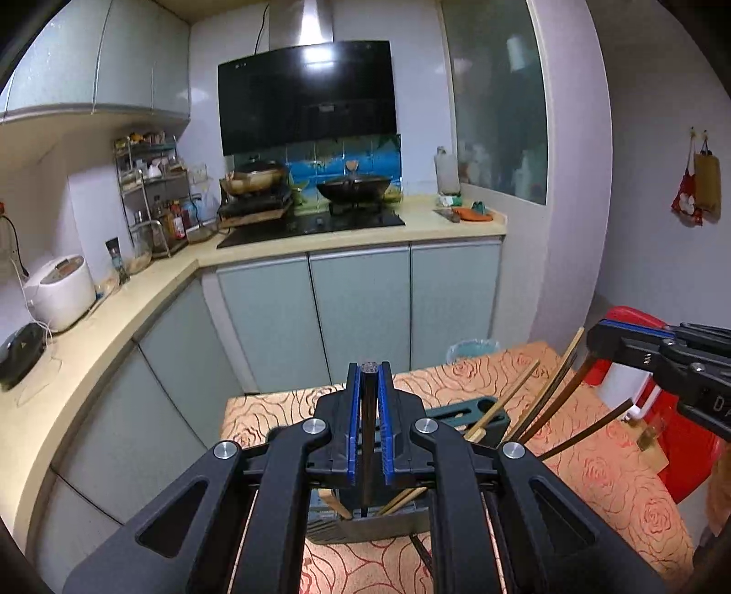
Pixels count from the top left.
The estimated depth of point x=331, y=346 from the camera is one hundred sixteen centimetres.
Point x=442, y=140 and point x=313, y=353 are one hundred twenty-six centimetres apart.
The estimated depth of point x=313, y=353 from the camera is one hundred seventeen centimetres.
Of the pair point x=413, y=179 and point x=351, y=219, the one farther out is point x=413, y=179.
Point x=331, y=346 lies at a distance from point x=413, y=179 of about ninety-six centimetres.
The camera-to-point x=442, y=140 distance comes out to one hundred twenty-eight centimetres.
